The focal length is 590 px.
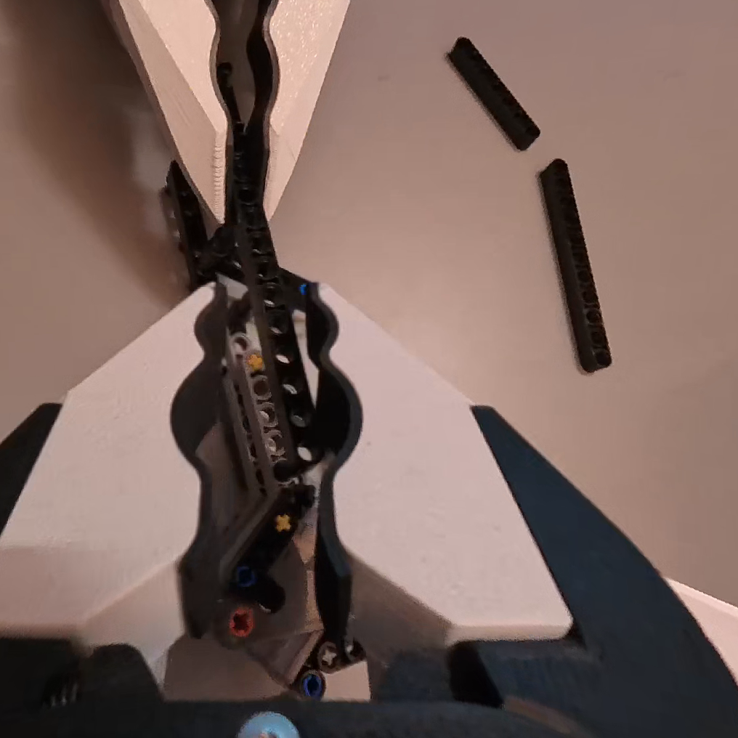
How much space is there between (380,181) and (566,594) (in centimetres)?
19.4

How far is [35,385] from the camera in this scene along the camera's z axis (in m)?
0.183

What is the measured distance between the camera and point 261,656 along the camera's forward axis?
0.501 ft

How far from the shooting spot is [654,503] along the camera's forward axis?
23.5cm

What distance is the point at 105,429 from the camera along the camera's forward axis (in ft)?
0.272

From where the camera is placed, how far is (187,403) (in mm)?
94

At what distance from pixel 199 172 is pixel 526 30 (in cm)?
19.5

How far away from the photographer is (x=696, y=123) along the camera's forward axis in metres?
0.285

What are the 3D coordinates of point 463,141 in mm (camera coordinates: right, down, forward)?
(36, -96, 251)

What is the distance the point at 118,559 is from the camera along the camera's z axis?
0.066 meters

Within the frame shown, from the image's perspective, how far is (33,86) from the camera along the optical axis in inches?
8.09

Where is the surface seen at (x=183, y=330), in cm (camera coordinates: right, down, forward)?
(-3.6, -0.8, 10.7)

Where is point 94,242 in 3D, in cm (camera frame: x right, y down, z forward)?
(-10.3, -4.7, 19.9)

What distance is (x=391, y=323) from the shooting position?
0.735 feet
